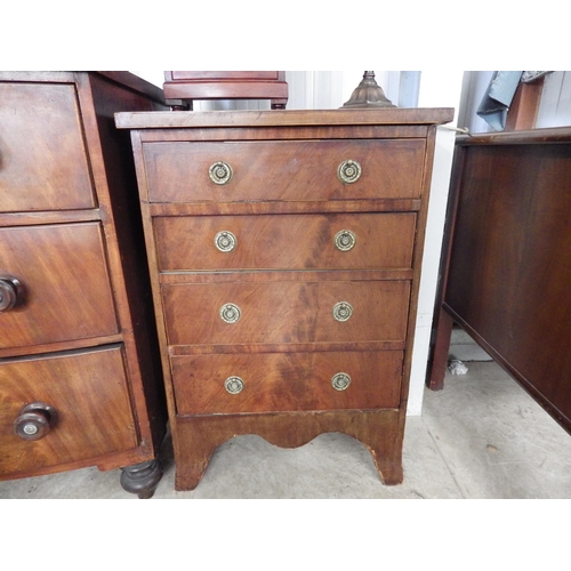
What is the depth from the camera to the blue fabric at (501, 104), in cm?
143.6
